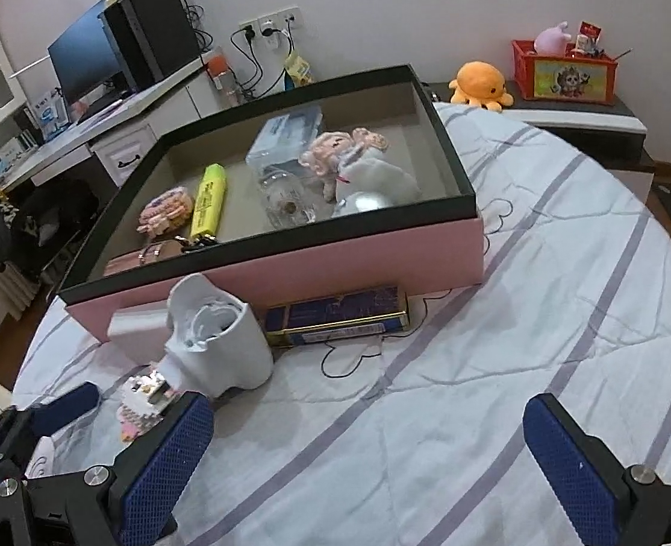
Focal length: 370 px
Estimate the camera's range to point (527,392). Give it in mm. 142 mm or so.
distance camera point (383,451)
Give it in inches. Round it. Approximately 6 in.
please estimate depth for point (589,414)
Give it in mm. Close to 124 mm.
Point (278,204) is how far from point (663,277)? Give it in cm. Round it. Somewhere around 25 cm.
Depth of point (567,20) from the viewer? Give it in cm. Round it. I'd estimate 88 cm.
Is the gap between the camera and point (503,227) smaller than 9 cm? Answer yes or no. No
